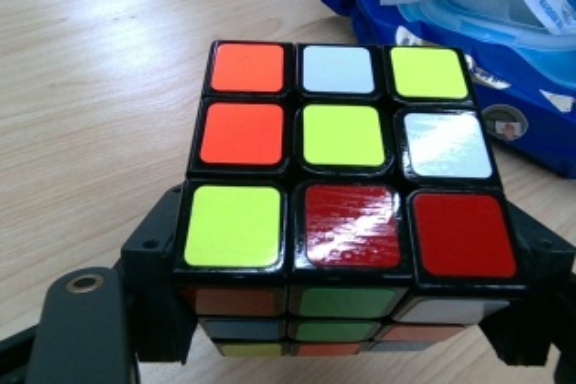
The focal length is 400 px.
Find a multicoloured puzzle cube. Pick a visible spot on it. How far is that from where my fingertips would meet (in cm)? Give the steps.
Where the fingertips would meet: pixel (320, 207), depth ≈ 11.2 cm
Multicoloured puzzle cube: pixel (341, 192), depth ≈ 7.3 cm
Ahead = object depth − fingertip depth = 7.3 − 11.2 = -3.9 cm
Right of the fingertips ≈ 0.1 cm
Down from the fingertips ≈ -0.3 cm
Total distance = √(ahead² + right² + down²) = √((-3.9)² + 0.1² + (-0.3)²) = 3.9 cm
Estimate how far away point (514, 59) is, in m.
0.184
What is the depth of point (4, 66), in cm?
21.2
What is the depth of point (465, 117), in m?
0.082
